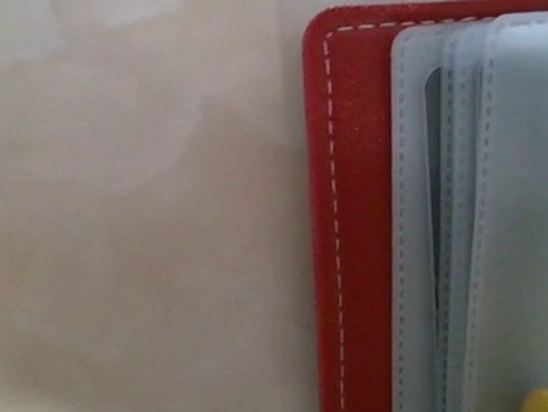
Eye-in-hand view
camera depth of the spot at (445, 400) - 99 mm
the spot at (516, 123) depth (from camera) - 87 mm
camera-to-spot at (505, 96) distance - 85 mm
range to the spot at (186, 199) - 97 mm
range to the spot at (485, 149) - 88 mm
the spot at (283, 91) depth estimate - 96 mm
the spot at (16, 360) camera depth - 99 mm
